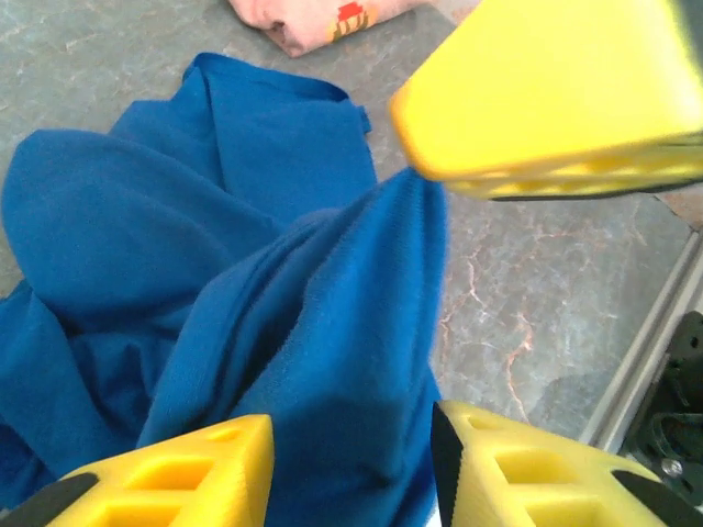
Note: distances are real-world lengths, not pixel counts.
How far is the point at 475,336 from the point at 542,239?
0.504ft

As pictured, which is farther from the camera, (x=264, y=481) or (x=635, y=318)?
(x=635, y=318)

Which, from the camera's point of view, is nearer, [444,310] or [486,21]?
[486,21]

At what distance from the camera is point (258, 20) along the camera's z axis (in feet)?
1.50

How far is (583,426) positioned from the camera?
0.35m

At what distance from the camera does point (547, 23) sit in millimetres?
56

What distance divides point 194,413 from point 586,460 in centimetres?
7.9

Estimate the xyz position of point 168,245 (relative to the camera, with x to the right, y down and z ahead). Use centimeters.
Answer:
(-10.9, -1.2, 26.4)

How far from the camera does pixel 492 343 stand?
0.37 meters

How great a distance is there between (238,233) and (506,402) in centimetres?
24.6

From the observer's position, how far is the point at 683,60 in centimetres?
5.2

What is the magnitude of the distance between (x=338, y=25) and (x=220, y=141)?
0.775 feet

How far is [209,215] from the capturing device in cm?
29.6

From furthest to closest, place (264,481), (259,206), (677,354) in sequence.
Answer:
(677,354), (259,206), (264,481)

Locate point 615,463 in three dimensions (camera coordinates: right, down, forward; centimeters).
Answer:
(4.1, 3.0, 6.4)

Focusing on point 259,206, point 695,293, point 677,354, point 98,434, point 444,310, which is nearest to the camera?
point 98,434

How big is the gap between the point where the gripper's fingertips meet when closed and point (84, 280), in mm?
206

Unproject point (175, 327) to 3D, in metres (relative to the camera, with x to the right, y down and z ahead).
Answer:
(-0.104, 0.038, 0.261)

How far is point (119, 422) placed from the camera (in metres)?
0.23

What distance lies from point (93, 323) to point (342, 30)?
0.41 m

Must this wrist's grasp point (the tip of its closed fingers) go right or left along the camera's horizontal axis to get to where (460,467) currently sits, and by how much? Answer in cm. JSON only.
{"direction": "right", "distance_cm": 1.8}

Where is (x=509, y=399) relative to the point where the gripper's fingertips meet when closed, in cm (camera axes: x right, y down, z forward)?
(13.0, 7.4, 25.2)

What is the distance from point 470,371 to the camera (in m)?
0.35

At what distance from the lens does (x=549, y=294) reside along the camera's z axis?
41.4 centimetres

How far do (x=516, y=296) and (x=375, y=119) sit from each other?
0.23 meters

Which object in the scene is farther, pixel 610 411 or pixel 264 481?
pixel 610 411

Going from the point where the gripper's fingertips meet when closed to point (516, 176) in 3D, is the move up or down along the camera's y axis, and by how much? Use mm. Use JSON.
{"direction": "up", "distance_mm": 49}
